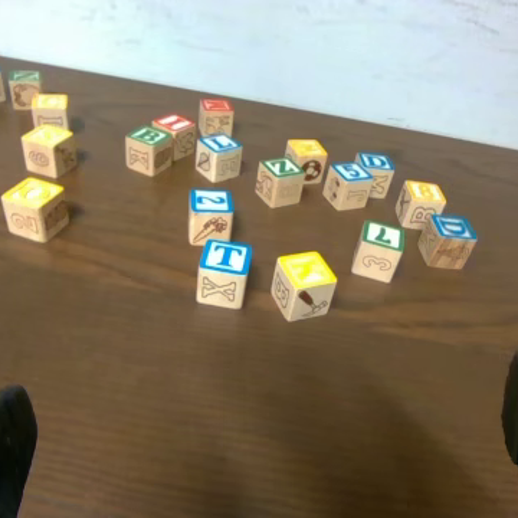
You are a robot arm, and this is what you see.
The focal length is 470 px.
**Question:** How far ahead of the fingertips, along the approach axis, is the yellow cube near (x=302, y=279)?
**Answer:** Approximately 7.1 inches.

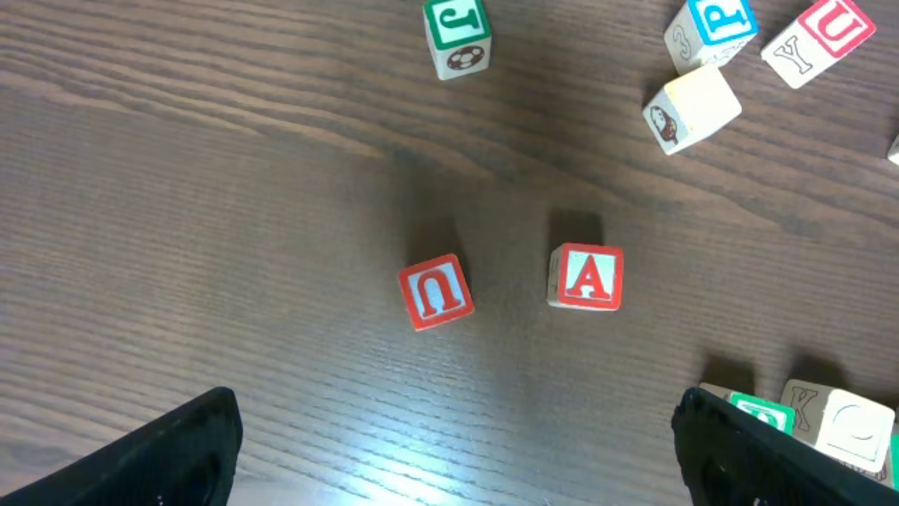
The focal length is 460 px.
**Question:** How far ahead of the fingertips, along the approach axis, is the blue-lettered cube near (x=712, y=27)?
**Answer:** Approximately 7.5 inches.

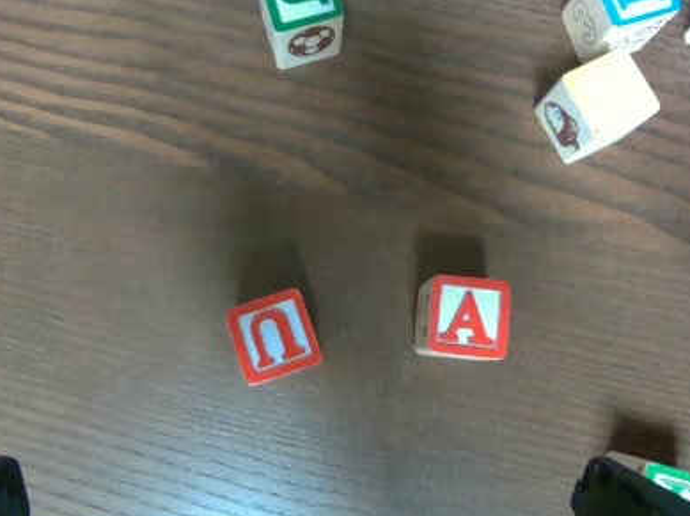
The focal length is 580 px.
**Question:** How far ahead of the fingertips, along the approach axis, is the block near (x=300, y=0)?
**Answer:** Approximately 7.6 inches.

